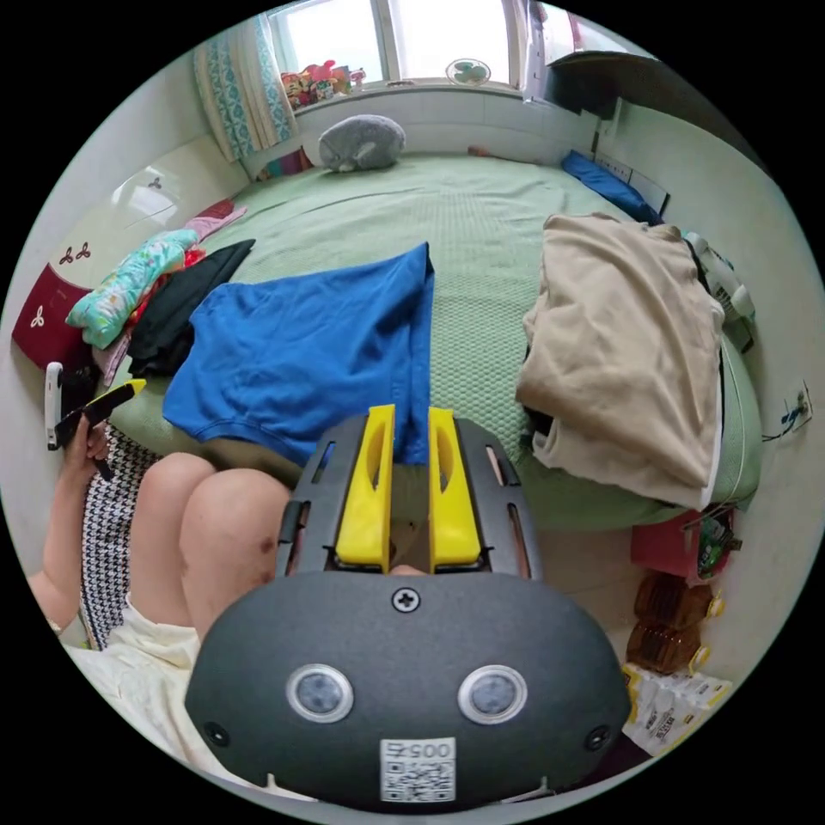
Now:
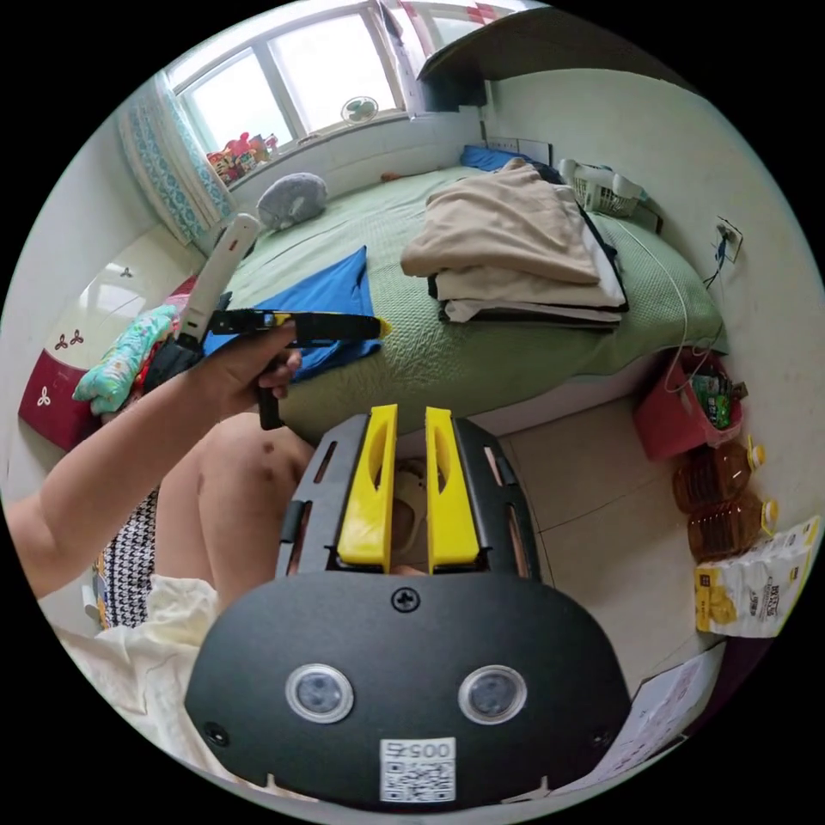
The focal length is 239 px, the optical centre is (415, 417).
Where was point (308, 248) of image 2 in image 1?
[363, 212]
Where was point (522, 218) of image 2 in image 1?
[682, 358]
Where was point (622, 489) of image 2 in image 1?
[596, 581]
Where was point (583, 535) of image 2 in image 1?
hidden
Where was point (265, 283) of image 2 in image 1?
[298, 242]
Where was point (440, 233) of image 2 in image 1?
[597, 358]
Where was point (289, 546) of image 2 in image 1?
on the gripper
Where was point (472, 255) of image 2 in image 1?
[624, 437]
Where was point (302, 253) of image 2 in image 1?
[353, 216]
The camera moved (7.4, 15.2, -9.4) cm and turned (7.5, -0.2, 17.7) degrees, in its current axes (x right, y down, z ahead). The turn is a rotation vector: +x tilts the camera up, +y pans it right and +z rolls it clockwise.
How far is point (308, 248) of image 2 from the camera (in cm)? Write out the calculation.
In image 1: (363, 212)
Lens distortion: too large to triangulate
Depth ≈ 59.0 cm
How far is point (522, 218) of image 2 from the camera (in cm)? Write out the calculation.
In image 1: (682, 358)
Lens distortion: too large to triangulate
Depth ≈ 22.5 cm
